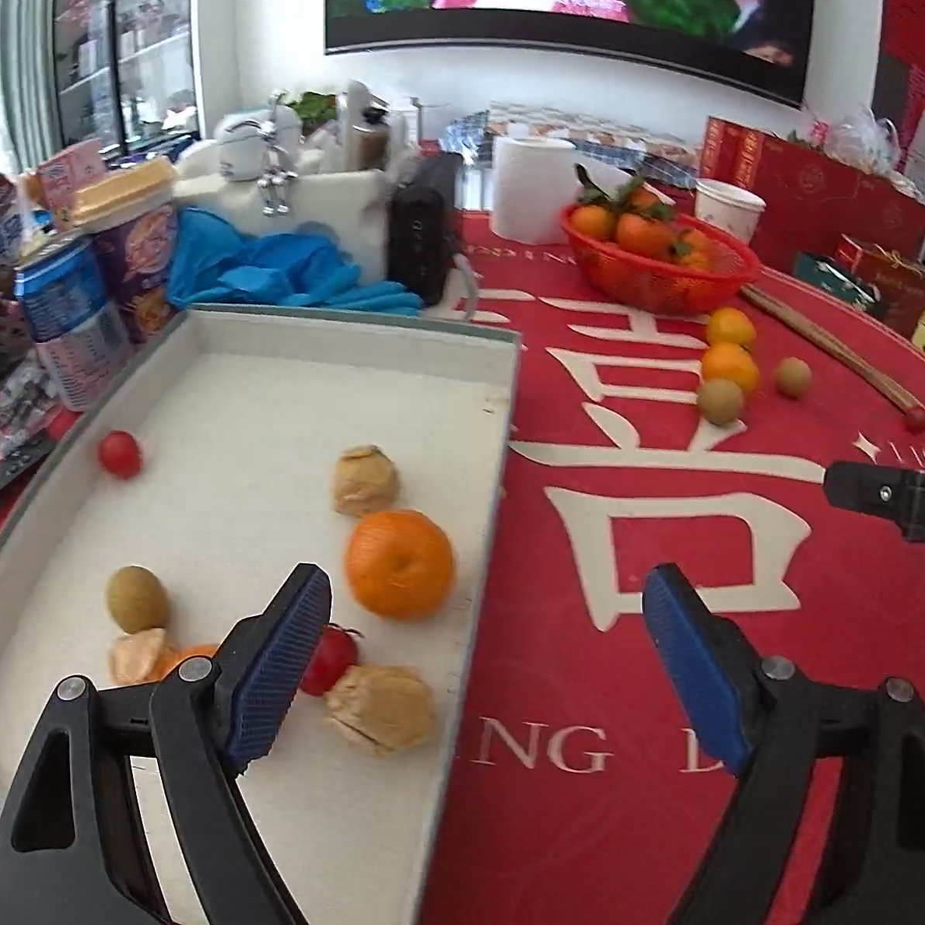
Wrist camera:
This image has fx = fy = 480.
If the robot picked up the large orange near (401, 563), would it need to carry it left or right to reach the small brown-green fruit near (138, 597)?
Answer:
Left
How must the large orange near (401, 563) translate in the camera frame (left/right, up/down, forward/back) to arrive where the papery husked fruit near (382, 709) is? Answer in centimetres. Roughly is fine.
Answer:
Left: 0 cm, then down: 3 cm, then back: 3 cm
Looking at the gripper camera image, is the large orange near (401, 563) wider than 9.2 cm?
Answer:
No
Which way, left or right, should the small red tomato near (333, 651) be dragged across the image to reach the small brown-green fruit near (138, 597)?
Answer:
Left
